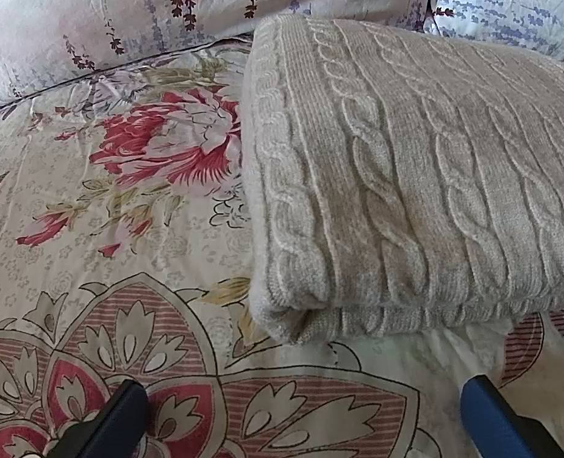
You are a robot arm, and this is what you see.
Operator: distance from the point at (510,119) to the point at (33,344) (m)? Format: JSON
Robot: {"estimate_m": 0.212}
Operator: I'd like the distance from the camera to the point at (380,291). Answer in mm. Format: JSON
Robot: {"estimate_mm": 97}
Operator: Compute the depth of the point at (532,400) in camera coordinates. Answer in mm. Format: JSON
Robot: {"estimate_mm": 96}
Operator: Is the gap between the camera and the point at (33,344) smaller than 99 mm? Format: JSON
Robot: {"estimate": false}
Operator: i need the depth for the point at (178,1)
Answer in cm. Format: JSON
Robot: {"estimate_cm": 25.9}
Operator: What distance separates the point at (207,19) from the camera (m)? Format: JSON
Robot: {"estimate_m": 0.279}
